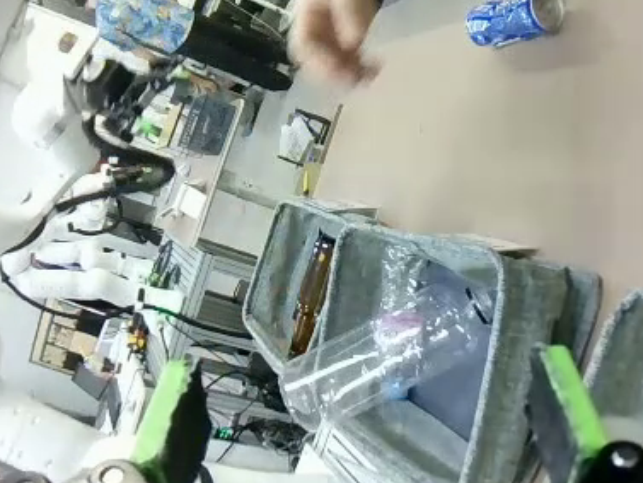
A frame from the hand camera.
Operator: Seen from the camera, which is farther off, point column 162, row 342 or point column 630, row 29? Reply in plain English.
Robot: Point column 162, row 342.
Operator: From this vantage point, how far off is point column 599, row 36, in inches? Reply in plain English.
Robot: Approximately 22.0 inches.
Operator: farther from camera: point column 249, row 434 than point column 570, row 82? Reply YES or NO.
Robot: YES.
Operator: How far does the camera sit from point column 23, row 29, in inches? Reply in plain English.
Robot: It's 207.4 inches away.
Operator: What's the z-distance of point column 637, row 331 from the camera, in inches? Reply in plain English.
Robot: 14.9 inches from the camera.
